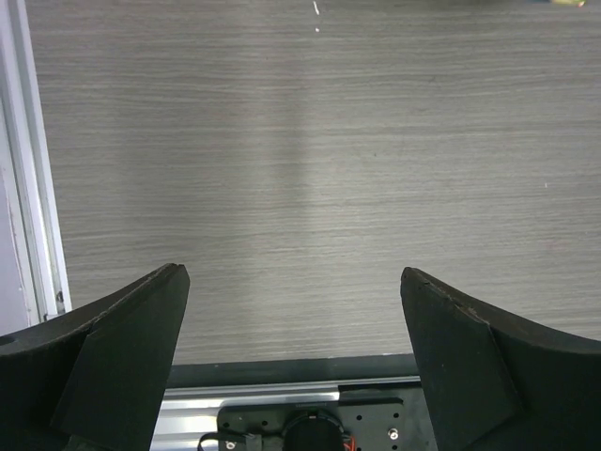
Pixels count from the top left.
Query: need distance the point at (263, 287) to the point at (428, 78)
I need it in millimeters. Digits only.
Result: 249
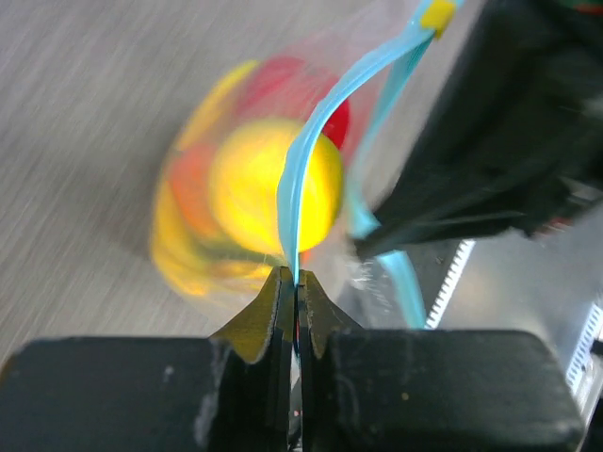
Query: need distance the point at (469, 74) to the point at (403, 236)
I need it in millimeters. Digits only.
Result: 74
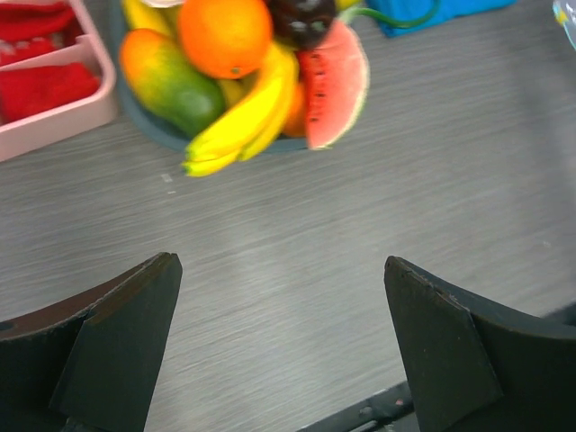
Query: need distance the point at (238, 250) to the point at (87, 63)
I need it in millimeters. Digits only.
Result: 251
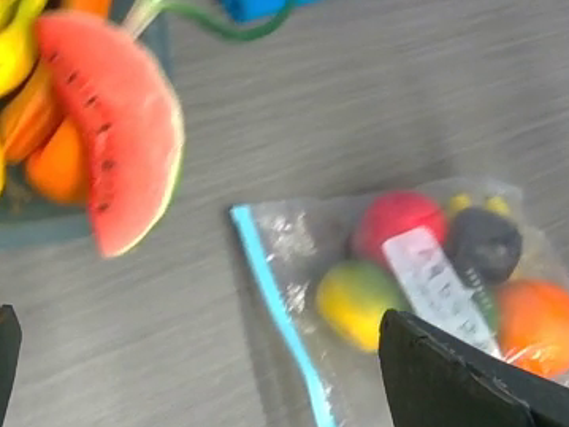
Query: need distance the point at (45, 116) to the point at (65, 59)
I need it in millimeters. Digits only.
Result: 47
